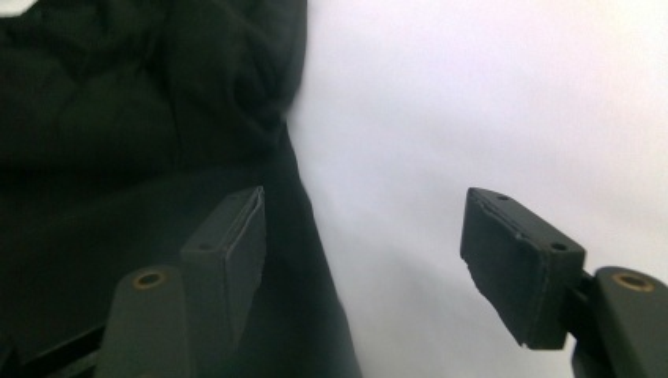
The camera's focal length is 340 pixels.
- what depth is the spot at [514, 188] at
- The spot at [514, 188] lies at roughly 0.150 m from the camera.
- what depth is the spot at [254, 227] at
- The spot at [254, 227] lies at roughly 0.083 m from the camera.
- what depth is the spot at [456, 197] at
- The spot at [456, 197] lies at roughly 0.148 m from the camera.
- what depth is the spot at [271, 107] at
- The spot at [271, 107] lies at roughly 0.165 m from the camera.
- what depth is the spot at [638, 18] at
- The spot at [638, 18] lies at roughly 0.207 m from the camera.
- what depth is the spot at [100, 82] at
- The spot at [100, 82] lies at roughly 0.176 m from the camera.
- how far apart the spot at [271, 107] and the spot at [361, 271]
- The distance of the spot at [271, 107] from the spot at [361, 271] is about 0.088 m.
